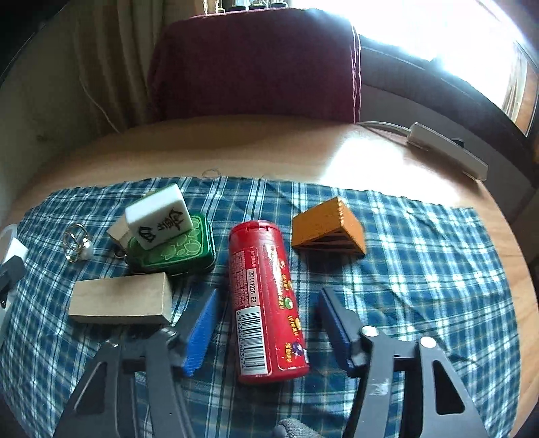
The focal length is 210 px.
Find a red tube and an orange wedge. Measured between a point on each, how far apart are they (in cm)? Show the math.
Red tube: at (265, 296), depth ≈ 10.2 cm
Orange wedge: at (328, 229), depth ≈ 13.9 cm
Gap in the image plane ≈ 5.5 cm
Depth gap = 13.9 − 10.2 = 3.7 cm
Straight-line distance = √(gap in the image plane² + depth gap²) = √(5.5² + 3.7²) = 6.6 cm
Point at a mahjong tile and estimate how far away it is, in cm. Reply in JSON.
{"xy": [158, 215], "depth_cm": 11.3}
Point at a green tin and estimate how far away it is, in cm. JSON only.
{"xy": [175, 251], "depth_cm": 12.7}
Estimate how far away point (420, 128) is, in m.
0.27
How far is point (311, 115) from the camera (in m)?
0.34
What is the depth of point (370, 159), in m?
0.25
